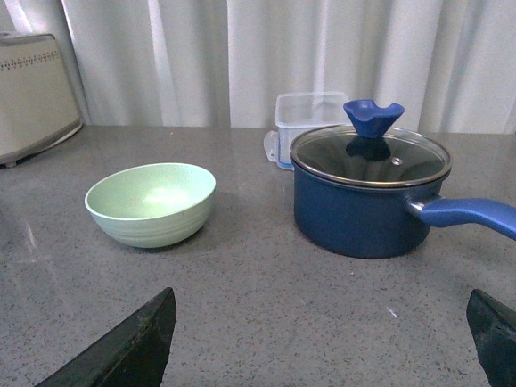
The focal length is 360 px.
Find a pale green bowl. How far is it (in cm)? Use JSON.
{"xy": [153, 205], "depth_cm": 43.0}
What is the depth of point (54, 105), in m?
0.654
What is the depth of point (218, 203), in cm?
46.9
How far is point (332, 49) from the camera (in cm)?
66.3
